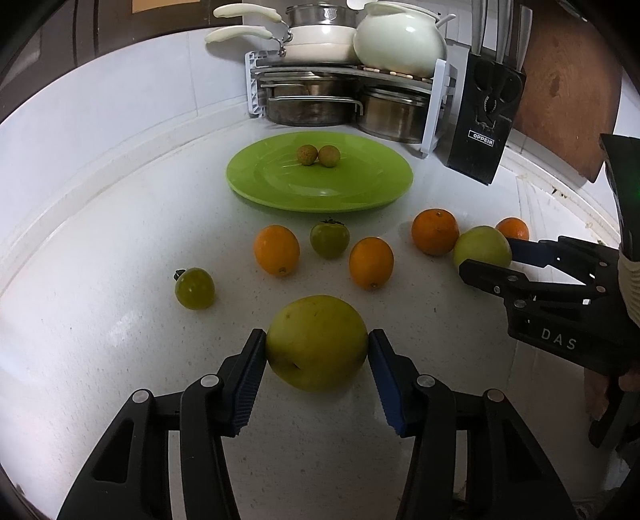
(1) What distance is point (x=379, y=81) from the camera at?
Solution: roughly 38.2 cm
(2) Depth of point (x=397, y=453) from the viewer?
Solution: roughly 10.0 cm
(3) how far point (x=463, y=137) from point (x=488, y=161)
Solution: roughly 5.1 cm
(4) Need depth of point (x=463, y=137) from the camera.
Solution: roughly 28.1 cm
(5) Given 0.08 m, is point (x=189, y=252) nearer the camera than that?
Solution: no
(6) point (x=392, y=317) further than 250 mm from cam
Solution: no
